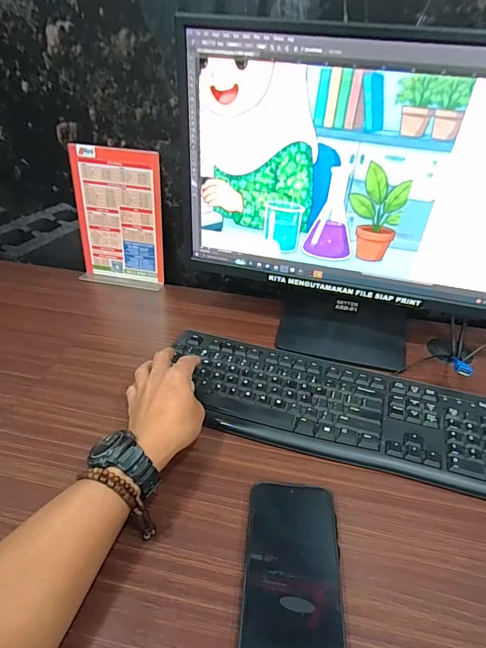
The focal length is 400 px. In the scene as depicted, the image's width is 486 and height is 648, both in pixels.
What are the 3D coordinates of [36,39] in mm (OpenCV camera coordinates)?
(-285, -387, 604)

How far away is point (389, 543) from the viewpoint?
0.345 metres

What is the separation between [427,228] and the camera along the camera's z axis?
0.508 m

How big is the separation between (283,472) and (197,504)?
9.5 cm

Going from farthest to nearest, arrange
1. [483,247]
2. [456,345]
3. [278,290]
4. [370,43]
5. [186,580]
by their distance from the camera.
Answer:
[278,290], [456,345], [483,247], [370,43], [186,580]

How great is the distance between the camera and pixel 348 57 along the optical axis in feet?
1.474

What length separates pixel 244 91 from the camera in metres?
0.491

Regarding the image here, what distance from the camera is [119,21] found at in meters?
0.574

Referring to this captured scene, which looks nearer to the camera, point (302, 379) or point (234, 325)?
point (302, 379)

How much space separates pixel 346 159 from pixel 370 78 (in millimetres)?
78

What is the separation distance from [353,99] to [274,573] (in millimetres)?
484

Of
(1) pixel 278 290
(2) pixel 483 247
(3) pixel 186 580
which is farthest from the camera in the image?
(1) pixel 278 290

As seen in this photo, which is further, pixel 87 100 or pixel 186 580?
pixel 87 100

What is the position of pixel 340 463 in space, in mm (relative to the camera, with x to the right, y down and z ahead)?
(108, 154, 418)

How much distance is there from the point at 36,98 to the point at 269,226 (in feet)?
1.344

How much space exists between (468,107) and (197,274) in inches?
18.29

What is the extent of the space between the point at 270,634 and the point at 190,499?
0.140 meters

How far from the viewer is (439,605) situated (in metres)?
0.302

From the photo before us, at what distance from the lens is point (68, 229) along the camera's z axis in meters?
0.758

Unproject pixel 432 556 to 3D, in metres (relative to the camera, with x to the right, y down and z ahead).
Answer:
(0.173, 0.212, 0.337)

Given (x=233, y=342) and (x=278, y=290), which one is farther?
(x=278, y=290)

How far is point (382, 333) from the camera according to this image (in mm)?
611

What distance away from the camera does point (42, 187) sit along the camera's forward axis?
2.379ft
